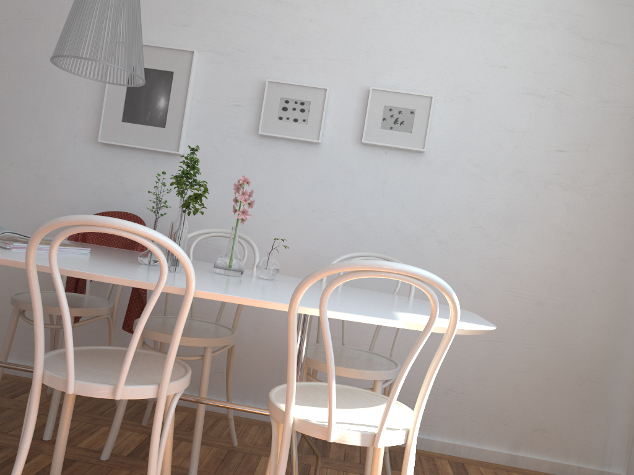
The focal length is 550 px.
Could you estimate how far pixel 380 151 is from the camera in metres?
2.71

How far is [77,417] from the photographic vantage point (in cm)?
242

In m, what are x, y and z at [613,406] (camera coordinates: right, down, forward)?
(1.42, 0.76, 2.63)

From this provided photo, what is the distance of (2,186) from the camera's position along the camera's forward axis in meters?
2.86

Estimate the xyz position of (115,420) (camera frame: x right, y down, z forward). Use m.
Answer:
(-0.76, 0.66, 2.07)

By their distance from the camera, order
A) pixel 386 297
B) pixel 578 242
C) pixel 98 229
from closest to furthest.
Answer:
pixel 98 229, pixel 386 297, pixel 578 242

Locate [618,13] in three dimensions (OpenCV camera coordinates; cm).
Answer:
(144, -112, 262)

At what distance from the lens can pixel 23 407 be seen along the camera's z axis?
2.44 metres

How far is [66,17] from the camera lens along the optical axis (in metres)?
2.83

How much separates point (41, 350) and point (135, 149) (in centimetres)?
166

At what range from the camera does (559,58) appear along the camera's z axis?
8.68ft

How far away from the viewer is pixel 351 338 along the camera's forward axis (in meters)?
2.73

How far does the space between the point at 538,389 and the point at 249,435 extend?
1.40 m

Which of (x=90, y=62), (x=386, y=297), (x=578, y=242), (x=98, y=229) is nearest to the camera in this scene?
(x=98, y=229)

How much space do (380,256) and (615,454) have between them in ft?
4.99

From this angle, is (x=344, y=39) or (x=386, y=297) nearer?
(x=386, y=297)

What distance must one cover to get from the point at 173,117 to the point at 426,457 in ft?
6.77

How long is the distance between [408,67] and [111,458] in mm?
2175

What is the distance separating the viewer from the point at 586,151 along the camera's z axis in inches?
104

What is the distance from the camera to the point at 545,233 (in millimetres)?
2653

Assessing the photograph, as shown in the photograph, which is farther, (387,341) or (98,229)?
(387,341)

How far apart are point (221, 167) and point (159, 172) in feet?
1.06
